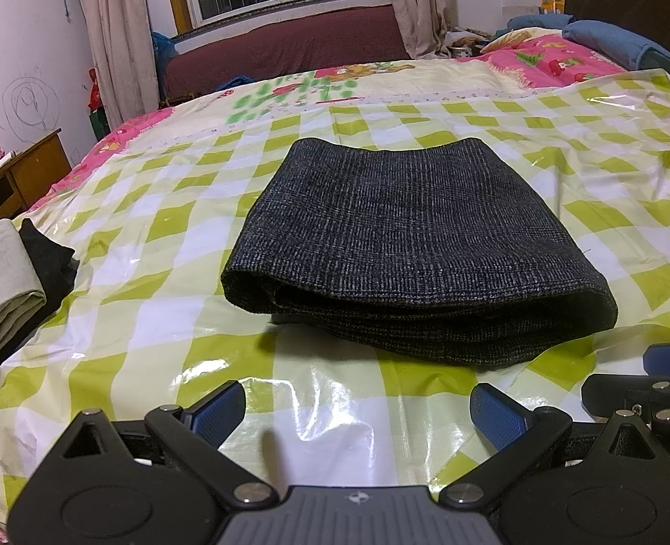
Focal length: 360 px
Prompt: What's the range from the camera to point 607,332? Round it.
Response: 16cm

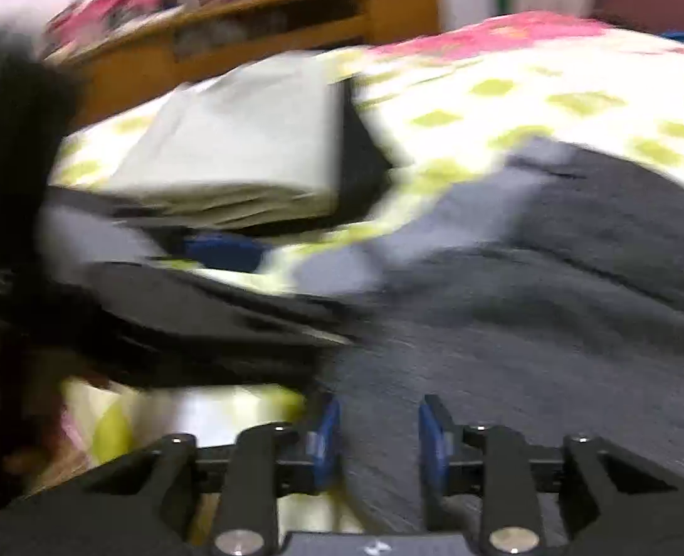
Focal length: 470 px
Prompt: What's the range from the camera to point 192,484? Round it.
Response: 8cm

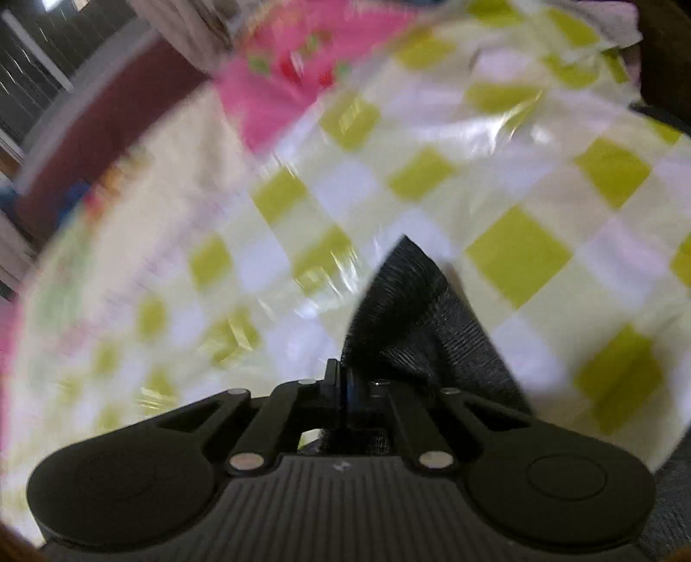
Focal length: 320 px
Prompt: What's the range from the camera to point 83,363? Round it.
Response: 35cm

